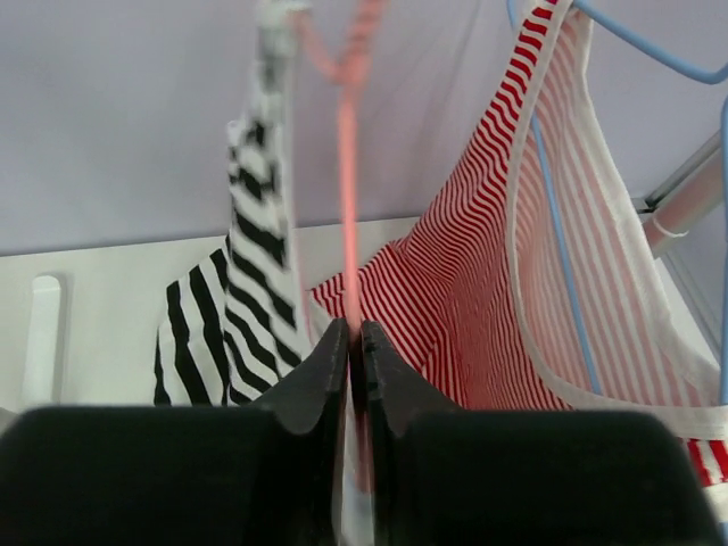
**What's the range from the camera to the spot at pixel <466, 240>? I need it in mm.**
424 mm.

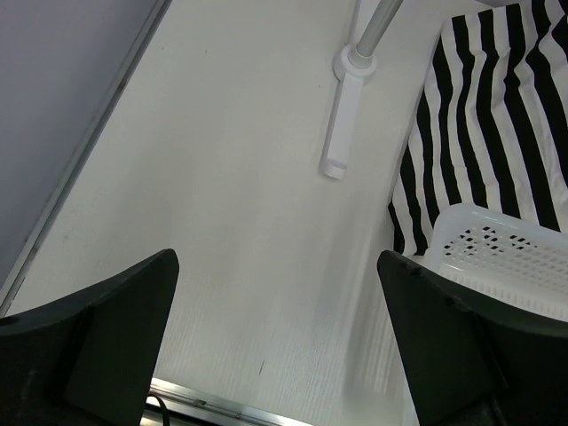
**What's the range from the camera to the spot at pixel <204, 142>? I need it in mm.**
452 mm.

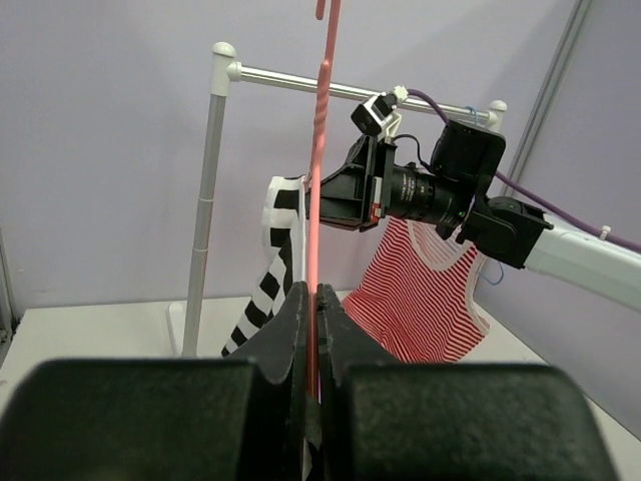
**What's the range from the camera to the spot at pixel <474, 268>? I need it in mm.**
640 mm.

